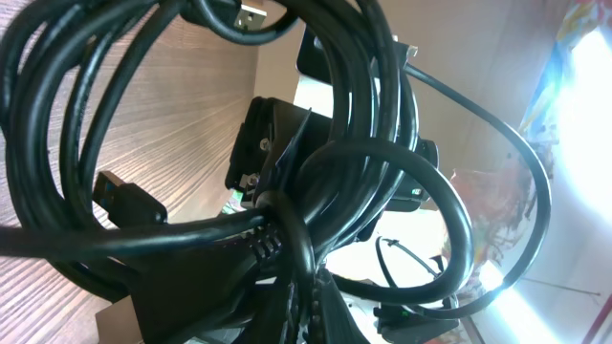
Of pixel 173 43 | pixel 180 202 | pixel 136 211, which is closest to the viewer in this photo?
pixel 136 211

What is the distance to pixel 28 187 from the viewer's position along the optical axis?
0.408ft

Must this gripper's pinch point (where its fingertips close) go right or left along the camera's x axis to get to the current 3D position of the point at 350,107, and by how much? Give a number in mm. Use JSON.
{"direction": "right", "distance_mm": 17}

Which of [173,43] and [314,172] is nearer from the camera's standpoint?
[314,172]

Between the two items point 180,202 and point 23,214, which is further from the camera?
point 180,202

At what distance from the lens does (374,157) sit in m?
0.10

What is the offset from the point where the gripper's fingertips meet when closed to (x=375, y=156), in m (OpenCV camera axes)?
(0.024, -0.039, 0.008)

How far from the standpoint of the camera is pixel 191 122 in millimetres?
515

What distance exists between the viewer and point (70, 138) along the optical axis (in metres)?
0.13

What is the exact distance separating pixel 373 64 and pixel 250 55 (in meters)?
0.76

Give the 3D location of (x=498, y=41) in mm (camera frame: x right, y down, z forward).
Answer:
(520, -356, 830)

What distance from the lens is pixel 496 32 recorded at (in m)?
0.82

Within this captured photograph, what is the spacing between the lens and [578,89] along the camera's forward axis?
56.51 inches

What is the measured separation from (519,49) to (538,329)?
4.742 ft

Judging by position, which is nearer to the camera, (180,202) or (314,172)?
(314,172)

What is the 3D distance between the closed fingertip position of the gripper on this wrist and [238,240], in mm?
28

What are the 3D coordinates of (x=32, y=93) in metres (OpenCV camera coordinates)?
(-0.109, -0.032, 0.122)

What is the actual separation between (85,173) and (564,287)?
191.5 cm

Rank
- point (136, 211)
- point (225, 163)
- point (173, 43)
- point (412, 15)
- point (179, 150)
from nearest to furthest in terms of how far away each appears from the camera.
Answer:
point (136, 211) → point (173, 43) → point (179, 150) → point (225, 163) → point (412, 15)

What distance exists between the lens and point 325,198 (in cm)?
11.1

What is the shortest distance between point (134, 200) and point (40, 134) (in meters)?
0.05

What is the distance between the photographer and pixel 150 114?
389 mm

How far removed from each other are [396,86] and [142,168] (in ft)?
1.23

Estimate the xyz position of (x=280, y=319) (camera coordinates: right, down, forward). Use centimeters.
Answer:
(-0.5, 2.9, 6.2)

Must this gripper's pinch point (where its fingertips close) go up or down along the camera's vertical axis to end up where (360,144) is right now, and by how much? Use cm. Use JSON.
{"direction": "up", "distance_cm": 4.3}

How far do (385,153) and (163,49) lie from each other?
388mm

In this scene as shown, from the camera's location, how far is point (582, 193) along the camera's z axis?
55.05 inches
